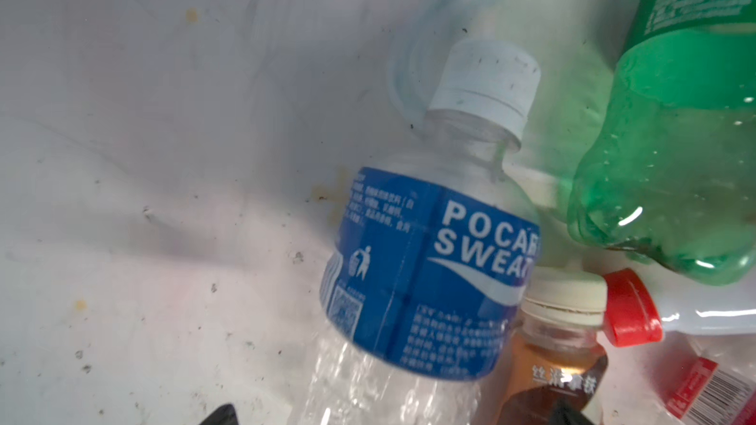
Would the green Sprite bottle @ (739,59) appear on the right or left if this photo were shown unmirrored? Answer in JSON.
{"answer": "right"}
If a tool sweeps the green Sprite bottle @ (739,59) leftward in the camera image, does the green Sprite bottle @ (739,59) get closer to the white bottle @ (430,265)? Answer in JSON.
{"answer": "yes"}
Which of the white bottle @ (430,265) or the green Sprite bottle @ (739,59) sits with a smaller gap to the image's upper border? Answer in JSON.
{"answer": "the green Sprite bottle"}
